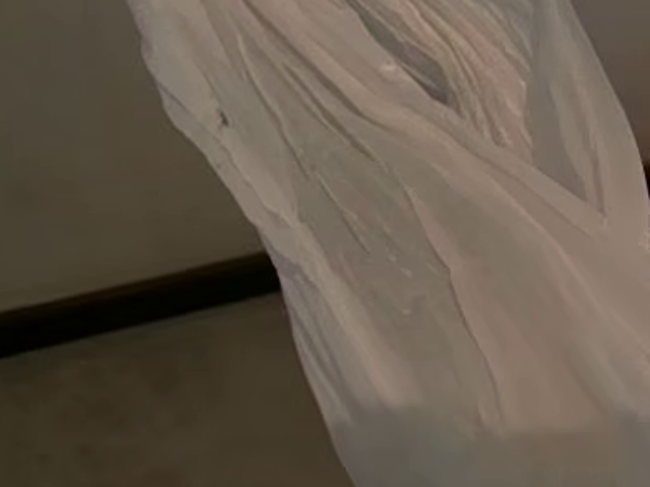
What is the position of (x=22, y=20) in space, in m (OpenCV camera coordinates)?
(-0.178, -0.133, 0.702)

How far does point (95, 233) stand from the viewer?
85.0cm

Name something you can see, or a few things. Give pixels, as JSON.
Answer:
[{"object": "trash bag", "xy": [456, 271]}]

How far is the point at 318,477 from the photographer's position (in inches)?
33.60

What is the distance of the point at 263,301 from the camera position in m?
0.98

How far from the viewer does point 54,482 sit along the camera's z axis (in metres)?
0.89

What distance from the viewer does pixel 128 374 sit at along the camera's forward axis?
0.95m

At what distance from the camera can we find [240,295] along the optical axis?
0.99 m

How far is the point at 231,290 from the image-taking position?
3.242 feet

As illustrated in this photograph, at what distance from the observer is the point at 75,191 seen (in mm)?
812

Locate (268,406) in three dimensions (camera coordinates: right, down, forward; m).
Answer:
(-0.044, 0.136, 0.907)
